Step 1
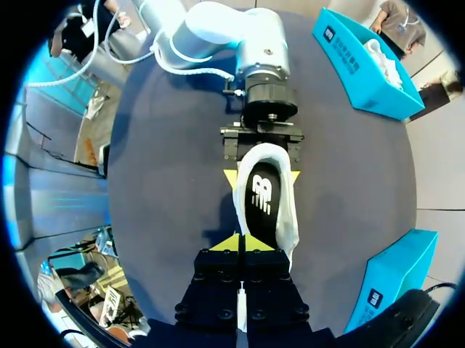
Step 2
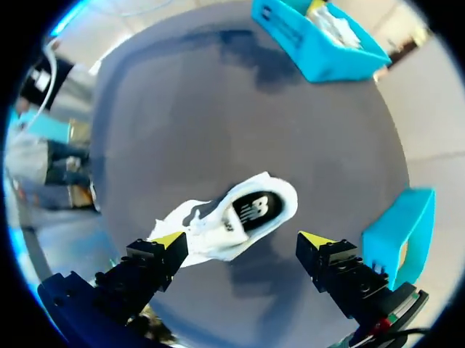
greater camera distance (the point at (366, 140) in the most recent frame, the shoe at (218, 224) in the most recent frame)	The point at (366, 140) in the most recent frame.
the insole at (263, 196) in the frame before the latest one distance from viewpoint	233 mm.
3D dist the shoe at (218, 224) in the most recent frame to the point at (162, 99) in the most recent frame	313 mm.
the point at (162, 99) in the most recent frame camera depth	293 mm.
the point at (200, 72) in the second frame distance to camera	297 mm.
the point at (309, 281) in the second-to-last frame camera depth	257 mm.
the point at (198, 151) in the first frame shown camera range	280 mm.
